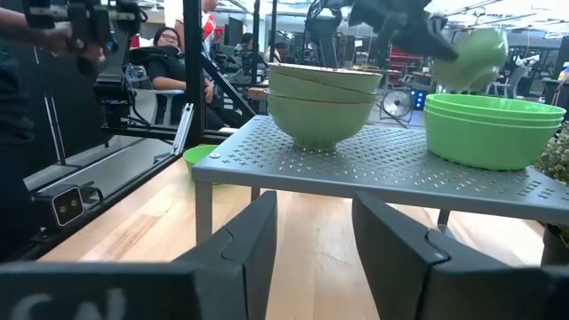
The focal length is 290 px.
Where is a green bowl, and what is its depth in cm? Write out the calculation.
Pixel: (484, 146)
Edge pixels: (486, 168), (491, 123)
Size in pixels = sqrt((491 - 486)^2 + (168 - 123)^2) = 45 px
Real size ≈ 4.5 cm
Depth = focal length * real size / size in pixels = 290 * 4.5 / 45 = 29.0 cm
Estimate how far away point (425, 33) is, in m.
0.477
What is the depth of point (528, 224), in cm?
50.2
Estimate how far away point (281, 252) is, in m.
0.403
